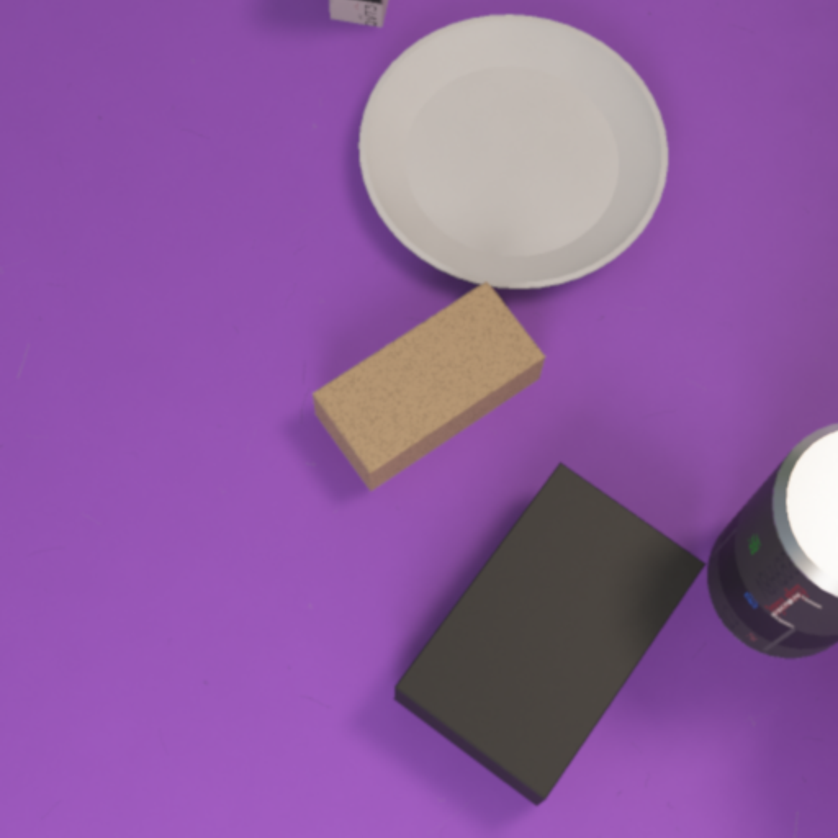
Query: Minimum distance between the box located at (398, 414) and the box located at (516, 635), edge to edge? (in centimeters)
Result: 4.3
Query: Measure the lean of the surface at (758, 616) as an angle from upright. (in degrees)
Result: 0
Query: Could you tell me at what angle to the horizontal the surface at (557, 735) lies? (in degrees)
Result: 0
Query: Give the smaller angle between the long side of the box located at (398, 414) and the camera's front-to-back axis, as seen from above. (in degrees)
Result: 52
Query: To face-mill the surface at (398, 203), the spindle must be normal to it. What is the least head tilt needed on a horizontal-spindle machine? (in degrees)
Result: 59
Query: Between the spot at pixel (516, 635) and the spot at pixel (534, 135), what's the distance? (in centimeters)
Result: 24.7
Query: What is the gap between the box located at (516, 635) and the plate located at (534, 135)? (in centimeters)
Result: 8.8
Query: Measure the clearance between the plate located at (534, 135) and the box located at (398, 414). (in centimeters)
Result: 0.5
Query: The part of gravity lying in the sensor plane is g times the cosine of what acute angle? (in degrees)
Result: 71
